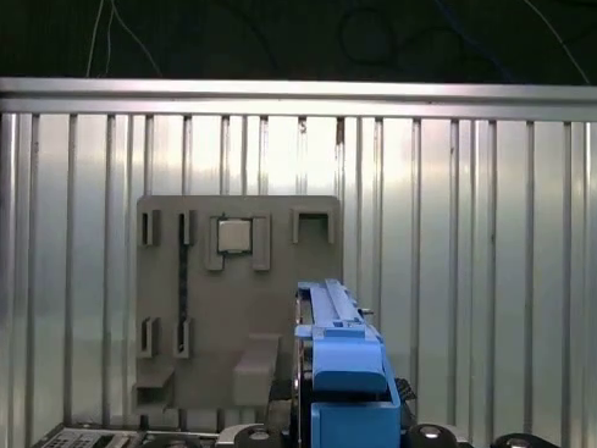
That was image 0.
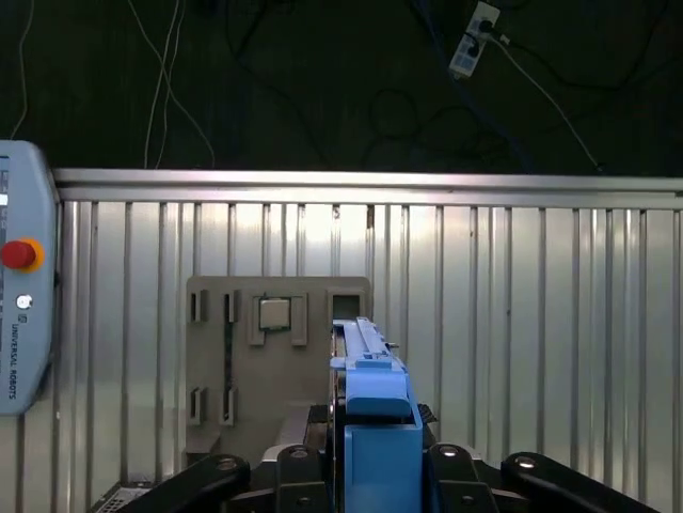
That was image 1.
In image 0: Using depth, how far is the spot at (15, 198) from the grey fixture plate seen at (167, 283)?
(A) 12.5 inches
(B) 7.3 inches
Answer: B
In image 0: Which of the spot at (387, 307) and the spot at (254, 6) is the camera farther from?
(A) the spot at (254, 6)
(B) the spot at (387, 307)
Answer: A
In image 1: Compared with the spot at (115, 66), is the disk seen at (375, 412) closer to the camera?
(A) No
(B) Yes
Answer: B
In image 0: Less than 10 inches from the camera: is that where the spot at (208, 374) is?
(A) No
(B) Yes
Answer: A
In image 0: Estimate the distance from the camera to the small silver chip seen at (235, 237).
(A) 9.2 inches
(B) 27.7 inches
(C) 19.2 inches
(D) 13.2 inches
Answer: C
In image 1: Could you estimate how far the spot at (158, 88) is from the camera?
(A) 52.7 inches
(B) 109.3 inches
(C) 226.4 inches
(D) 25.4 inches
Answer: A
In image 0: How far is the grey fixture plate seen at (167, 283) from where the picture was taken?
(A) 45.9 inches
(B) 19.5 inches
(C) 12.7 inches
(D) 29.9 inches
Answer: B
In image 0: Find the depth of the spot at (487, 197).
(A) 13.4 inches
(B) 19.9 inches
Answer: B
